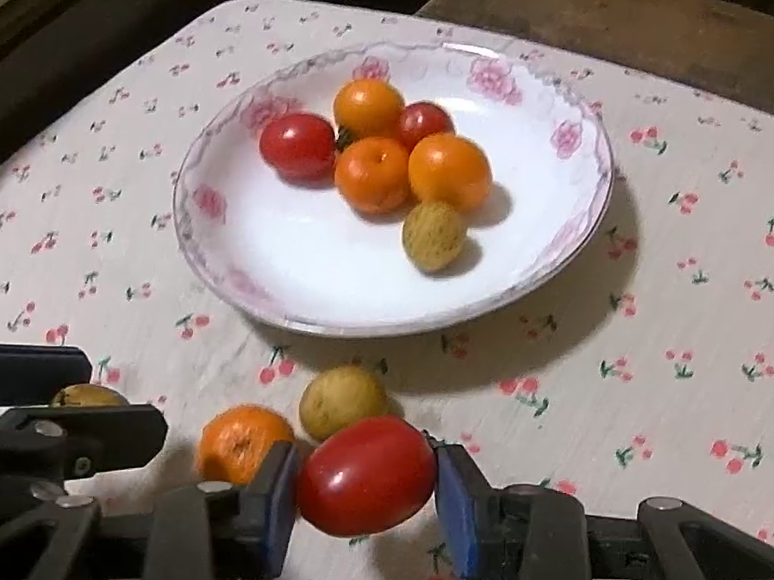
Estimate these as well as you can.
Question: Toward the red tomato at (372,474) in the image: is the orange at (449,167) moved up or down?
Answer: down

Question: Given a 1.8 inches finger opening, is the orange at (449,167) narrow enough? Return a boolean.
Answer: True

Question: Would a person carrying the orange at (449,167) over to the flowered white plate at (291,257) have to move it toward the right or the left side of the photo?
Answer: left

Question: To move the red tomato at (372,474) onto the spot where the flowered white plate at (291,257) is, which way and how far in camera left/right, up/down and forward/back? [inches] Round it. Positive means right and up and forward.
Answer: (-1, 2, 5)

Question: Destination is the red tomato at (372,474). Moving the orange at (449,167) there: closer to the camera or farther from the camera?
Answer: closer

